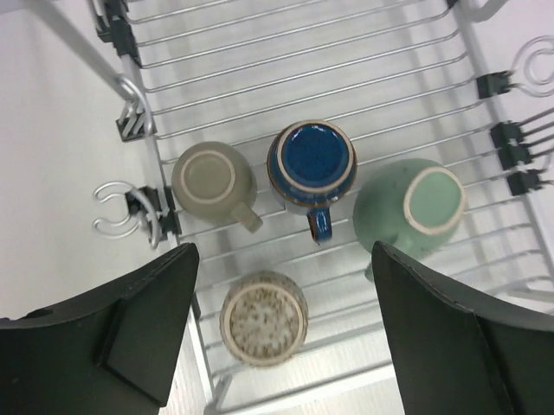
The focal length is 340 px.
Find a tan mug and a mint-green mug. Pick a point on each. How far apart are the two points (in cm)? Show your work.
Tan mug: pixel (212, 179), depth ~ 24.8 cm
Mint-green mug: pixel (410, 205), depth ~ 23.8 cm
Offset in the image plane ~ 14.3 cm
Depth offset = 24.8 - 23.8 = 1.0 cm
Total distance = sqrt(offset in the image plane**2 + depth offset**2) = sqrt(14.3**2 + 1.0**2) = 14.3 cm
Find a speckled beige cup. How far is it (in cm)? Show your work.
Pixel: (264, 310)
Edges: (220, 318), (307, 318)
Size in pixels = 307 - 220 = 87 px
Real size ~ 6.4 cm
Depth = focal length * real size / size in pixels = 340 * 6.4 / 87 = 25.0 cm
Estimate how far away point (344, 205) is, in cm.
34.5
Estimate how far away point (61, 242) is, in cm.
33.8
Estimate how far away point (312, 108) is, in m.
0.36
